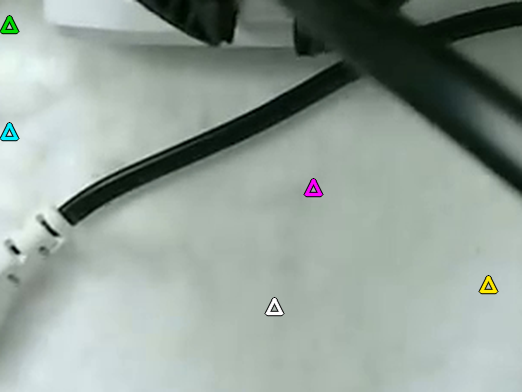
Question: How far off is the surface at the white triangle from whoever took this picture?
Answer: 14.9 cm

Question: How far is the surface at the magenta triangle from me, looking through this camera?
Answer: 14.7 cm

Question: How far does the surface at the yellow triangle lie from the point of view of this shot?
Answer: 14.6 cm

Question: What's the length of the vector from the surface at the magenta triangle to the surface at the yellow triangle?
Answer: 3.6 cm

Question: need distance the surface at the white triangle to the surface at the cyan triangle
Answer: 6.1 cm

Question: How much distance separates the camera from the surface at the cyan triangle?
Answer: 14.8 cm

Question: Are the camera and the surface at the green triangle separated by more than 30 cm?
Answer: No

